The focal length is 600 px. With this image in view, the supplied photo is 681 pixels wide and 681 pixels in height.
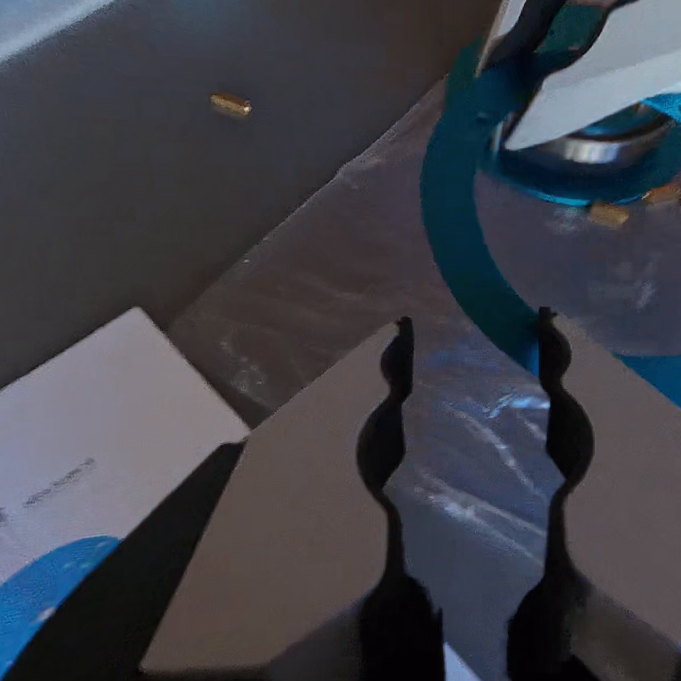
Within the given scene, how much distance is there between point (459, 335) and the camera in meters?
0.222

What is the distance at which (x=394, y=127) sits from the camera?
10.96 inches

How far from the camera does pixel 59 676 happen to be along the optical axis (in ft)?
0.226

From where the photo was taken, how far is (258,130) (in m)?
0.284

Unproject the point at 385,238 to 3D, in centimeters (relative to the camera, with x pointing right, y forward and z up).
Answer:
(2.3, 24.8, 4.1)

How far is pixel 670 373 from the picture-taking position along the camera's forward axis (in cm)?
14.4

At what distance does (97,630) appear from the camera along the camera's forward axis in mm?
73

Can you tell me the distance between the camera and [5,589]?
0.644 ft

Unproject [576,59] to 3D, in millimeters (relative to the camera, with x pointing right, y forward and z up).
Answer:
(68, 160, 79)

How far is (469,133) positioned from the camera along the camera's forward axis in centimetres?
17.1

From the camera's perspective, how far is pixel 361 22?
0.315m
